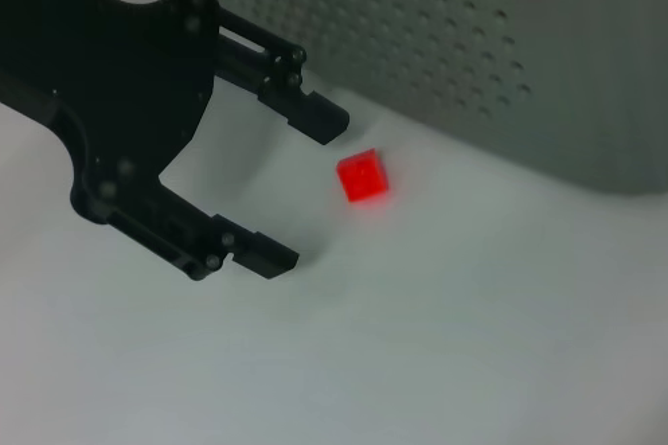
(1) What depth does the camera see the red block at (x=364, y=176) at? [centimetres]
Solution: The depth is 31.6 centimetres.
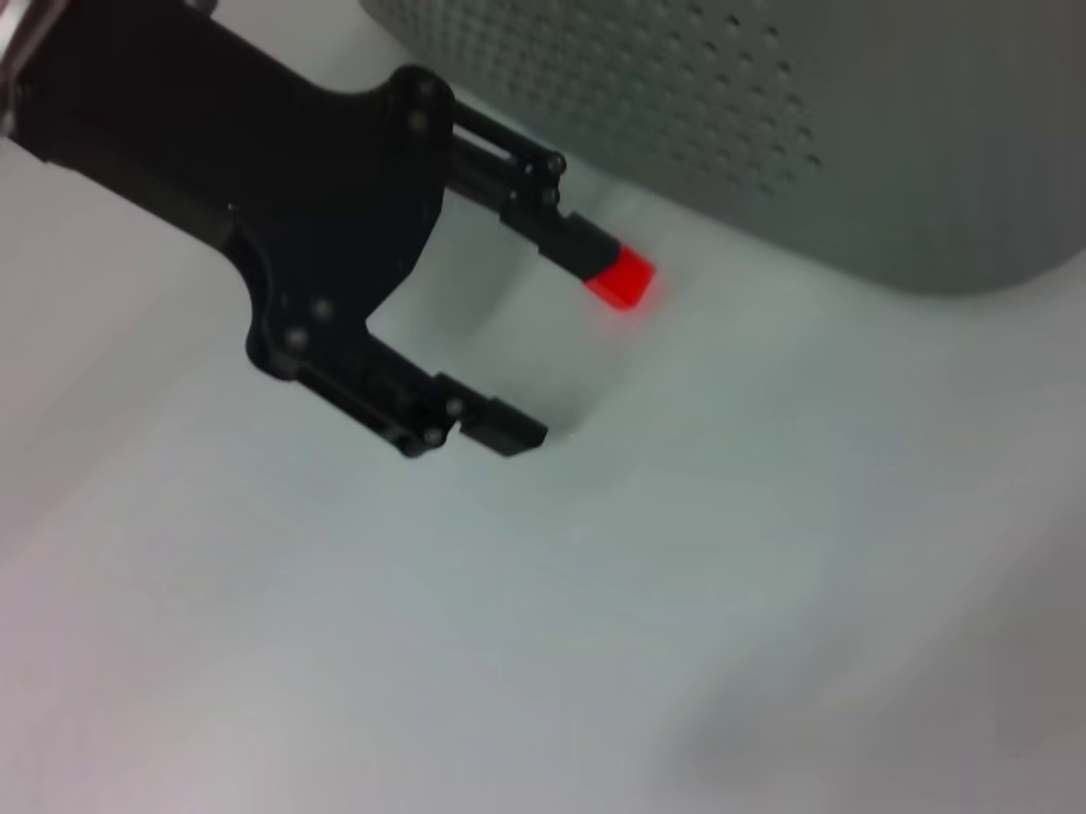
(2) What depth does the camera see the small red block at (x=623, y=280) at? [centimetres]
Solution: The depth is 31.4 centimetres.
